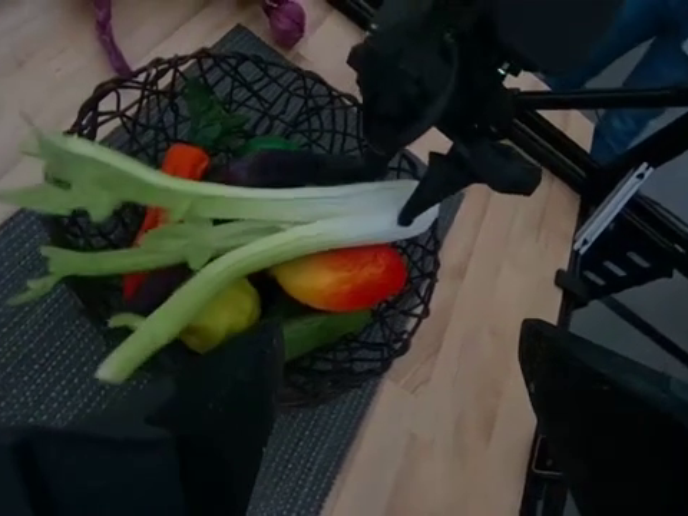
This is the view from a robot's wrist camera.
- Putting the carrot @ (x=184, y=165) into the spot the red-orange fruit @ (x=346, y=277) currently occupies means moving it which way in the image, right or left?
= right
- To crop the red-orange fruit @ (x=346, y=277) out of the photo while keeping the carrot @ (x=184, y=165), which edge should you trim from: top or bottom?
= bottom
- The red-orange fruit @ (x=346, y=277) is not as close as the carrot @ (x=184, y=165) to which side edge of the photo, left or right?
= left
